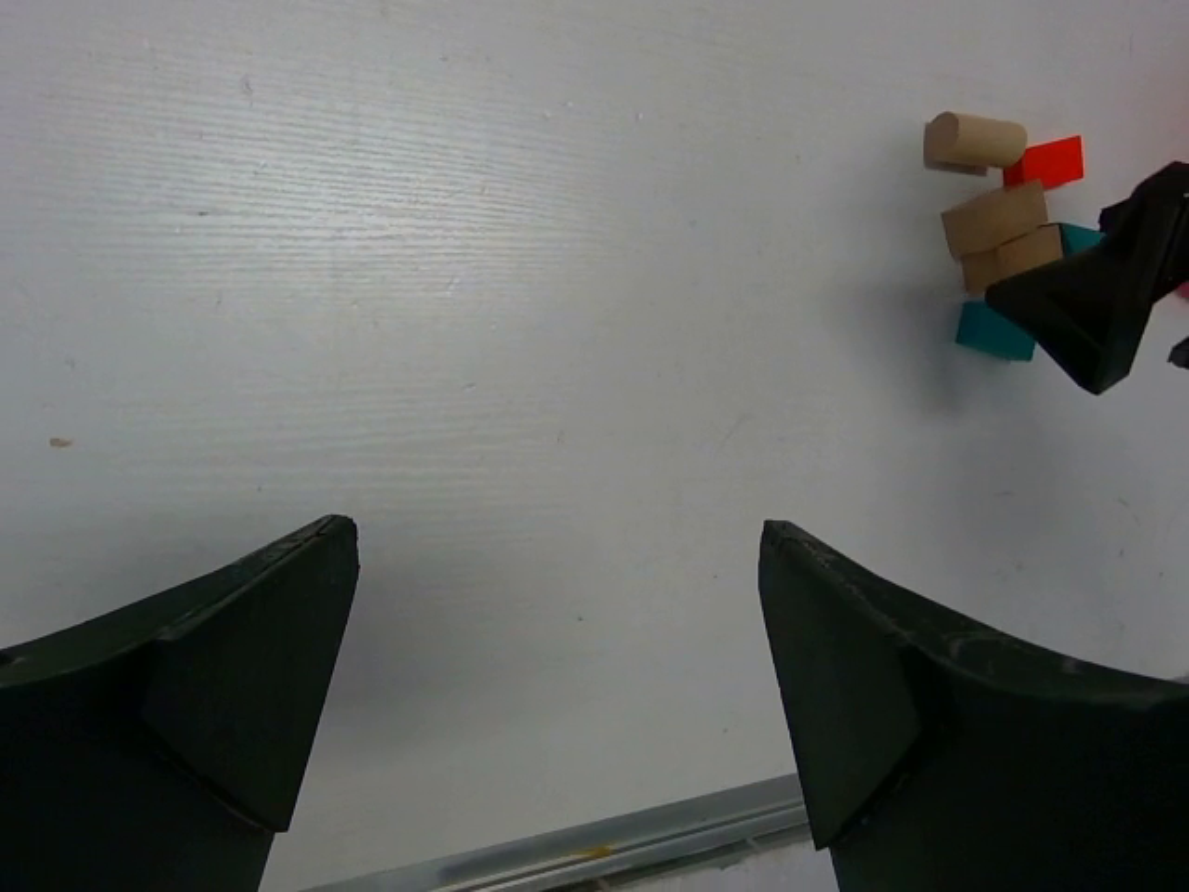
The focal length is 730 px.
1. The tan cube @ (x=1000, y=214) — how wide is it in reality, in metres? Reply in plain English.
Edge to edge, the tan cube @ (x=1000, y=214) spans 0.029 m.
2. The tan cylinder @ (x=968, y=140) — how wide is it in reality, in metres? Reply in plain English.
Edge to edge, the tan cylinder @ (x=968, y=140) spans 0.024 m.
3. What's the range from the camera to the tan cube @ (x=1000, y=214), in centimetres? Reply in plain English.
The range from the camera to the tan cube @ (x=1000, y=214) is 39.4 cm.
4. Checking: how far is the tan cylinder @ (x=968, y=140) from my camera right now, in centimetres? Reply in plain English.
The distance from the camera to the tan cylinder @ (x=968, y=140) is 38.2 cm.
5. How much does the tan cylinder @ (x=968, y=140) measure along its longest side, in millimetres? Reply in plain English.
In real life, the tan cylinder @ (x=968, y=140) is about 58 mm long.
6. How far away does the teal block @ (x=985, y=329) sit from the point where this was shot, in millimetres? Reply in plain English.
The distance between the lens and the teal block @ (x=985, y=329) is 416 mm.
